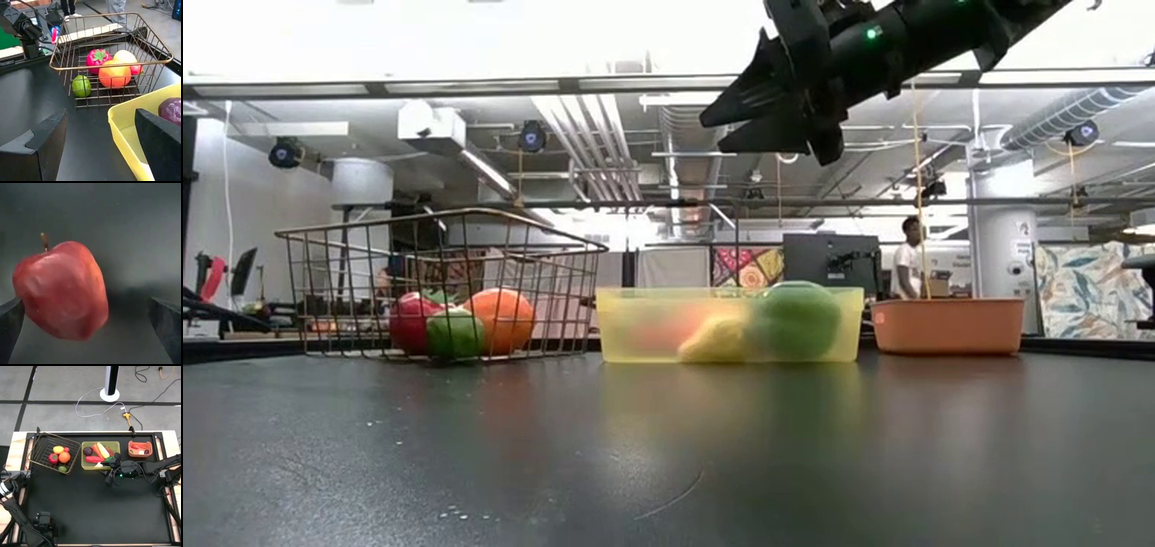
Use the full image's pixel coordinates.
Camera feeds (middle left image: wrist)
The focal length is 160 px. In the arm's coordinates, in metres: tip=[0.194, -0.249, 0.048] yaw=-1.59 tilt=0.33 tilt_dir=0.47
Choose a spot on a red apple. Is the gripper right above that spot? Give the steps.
Red apple: pixel (60, 291)
Going straight down, the gripper lands at: (87, 302)
Gap right in the image ~ -0.018 m
Gap up in the image ~ 0.008 m
Image right, in the arm's axes = (cos(yaw), sin(yaw)) = (cos(-1.59), sin(-1.59)) = (-0.019, -1.000)
Image up, in the arm's axes = (-sin(yaw), cos(yaw)) = (1.000, -0.019)
Move = gap right * image right + gap up * image up = -0.018 * (-0.019, -1.000) + 0.008 * (1.000, -0.019) = (0.008, 0.018) m
New position = tip + move = (0.194, -0.249) + (0.008, 0.018) = (0.202, -0.231) m
Length of the move = sqrt(0.008**2 + 0.018**2) = 0.01970 m
Lined up (within 0.02 m)? 0.01970 < 0.02, so yes
